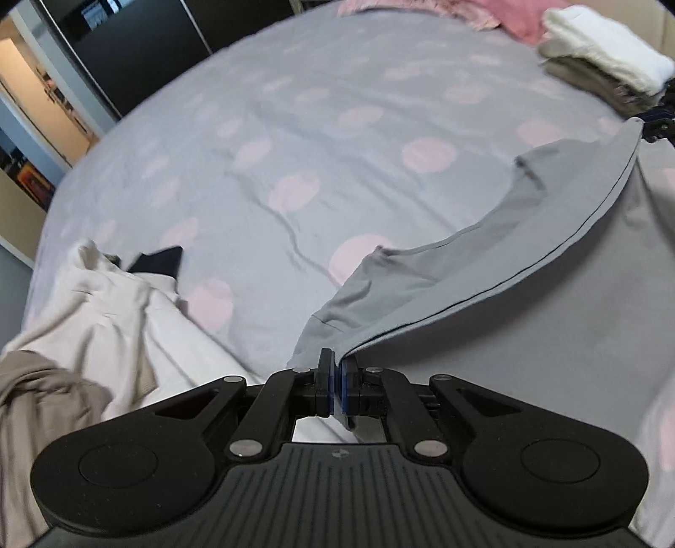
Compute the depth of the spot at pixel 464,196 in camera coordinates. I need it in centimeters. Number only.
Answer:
32.3
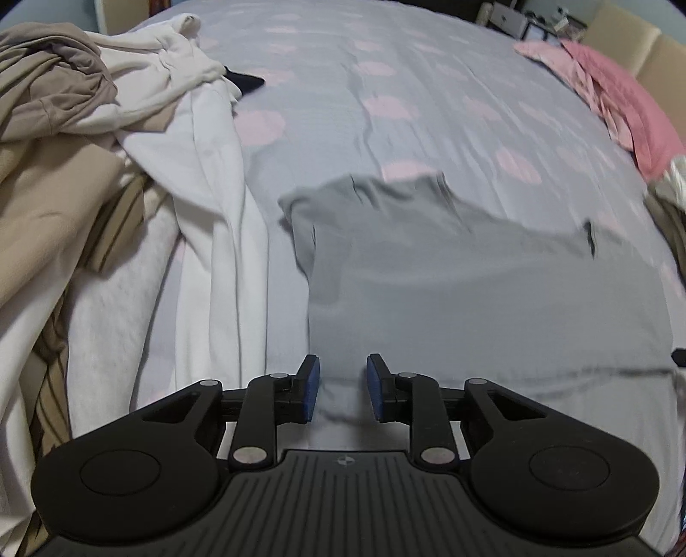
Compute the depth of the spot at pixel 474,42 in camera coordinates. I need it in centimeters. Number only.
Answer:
72.9
